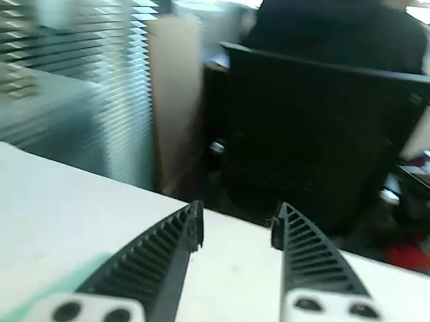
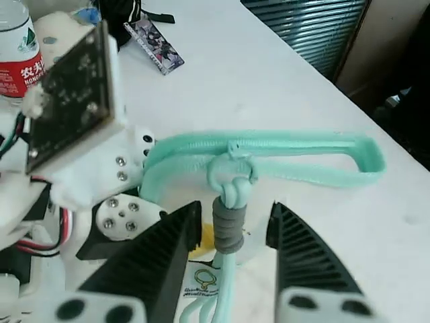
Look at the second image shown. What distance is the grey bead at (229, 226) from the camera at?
Around 13.4 cm.
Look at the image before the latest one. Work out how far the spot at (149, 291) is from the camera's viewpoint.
Around 8.1 cm.
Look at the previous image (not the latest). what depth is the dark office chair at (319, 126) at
Around 69.0 cm.
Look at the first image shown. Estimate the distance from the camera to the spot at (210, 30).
Around 137.2 cm.
